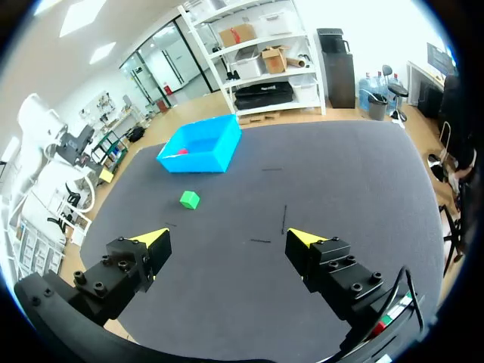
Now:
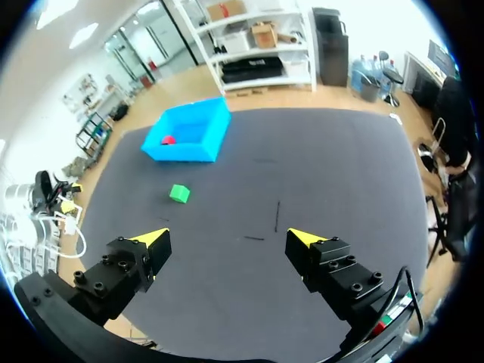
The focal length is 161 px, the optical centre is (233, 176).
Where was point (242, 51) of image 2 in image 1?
[254, 77]
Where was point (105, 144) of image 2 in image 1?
[119, 163]
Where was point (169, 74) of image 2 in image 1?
[185, 100]
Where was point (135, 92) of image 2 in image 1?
[151, 116]
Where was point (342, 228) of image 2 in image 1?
[348, 231]
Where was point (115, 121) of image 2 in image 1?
[130, 142]
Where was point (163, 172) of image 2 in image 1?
[175, 182]
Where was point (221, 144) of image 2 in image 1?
[231, 157]
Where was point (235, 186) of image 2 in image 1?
[243, 193]
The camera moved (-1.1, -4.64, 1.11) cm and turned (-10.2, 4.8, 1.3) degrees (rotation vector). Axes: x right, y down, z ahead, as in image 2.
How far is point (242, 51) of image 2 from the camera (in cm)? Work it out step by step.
Same point in image 1: (254, 77)
Lens distortion: too large to triangulate
Depth by eye ≈ 124.0 cm
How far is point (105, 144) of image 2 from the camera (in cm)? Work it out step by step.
Same point in image 1: (119, 163)
Lens distortion: too large to triangulate
Depth by eye ≈ 273.7 cm
